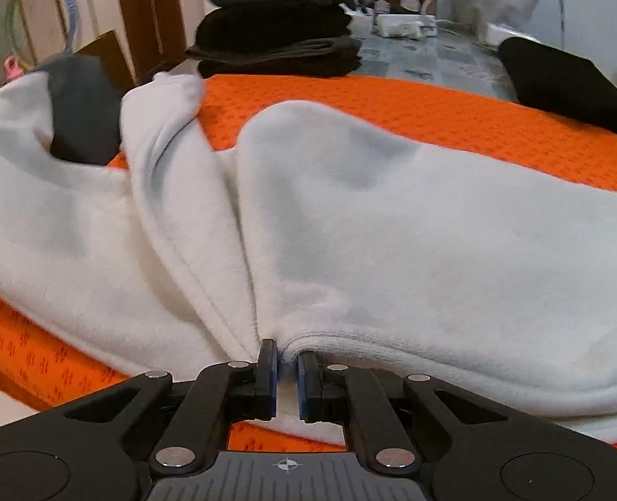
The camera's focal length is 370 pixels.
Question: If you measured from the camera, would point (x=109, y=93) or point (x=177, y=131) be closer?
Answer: Point (x=177, y=131).

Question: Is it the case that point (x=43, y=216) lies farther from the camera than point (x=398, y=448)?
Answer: Yes.

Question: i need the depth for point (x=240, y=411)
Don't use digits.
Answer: Nine centimetres.

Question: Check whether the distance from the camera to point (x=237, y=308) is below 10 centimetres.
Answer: No.

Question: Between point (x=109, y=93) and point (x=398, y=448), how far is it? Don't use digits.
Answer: Fifty-eight centimetres.

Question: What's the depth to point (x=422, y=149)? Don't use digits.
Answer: Thirty-two centimetres.

